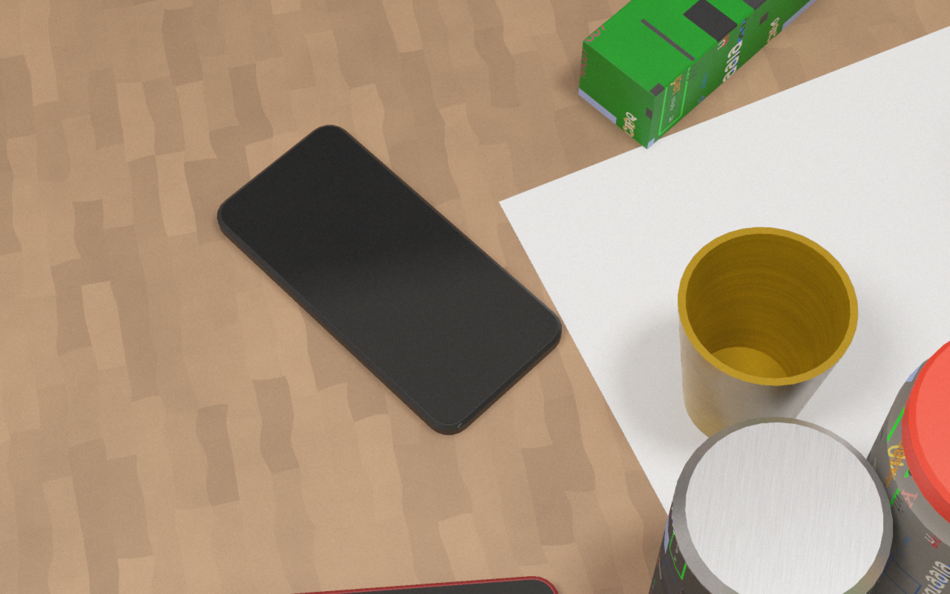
Compute the depth of pixel column 148, row 56 in camera coordinates.
A. 1.537 meters
B. 0.821 meters
Answer:
B
Compute the depth of the phone at pixel column 390, row 278 in camera coordinates.
A. 0.755 meters
B. 0.436 meters
C. 0.252 meters
Answer:
A
Compute the depth of the cup at pixel column 760, row 325 in camera coordinates.
A. 0.730 meters
B. 0.336 meters
Answer:
A
Compute the depth of pixel column 634, row 560 in camera coordinates.
A. 4.436 meters
B. 1.300 meters
C. 2.401 meters
D. 0.704 meters
Answer:
D
Compute the depth of pixel column 718, row 381 in camera coordinates.
A. 1.234 meters
B. 0.359 meters
C. 0.666 meters
D. 0.194 meters
Answer:
C
Compute the depth of pixel column 577, row 317 in camera coordinates.
A. 1.431 meters
B. 0.755 meters
Answer:
B
Estimate depth: pixel column 887, row 213.
A. 0.291 meters
B. 0.476 meters
C. 0.780 meters
Answer:
C
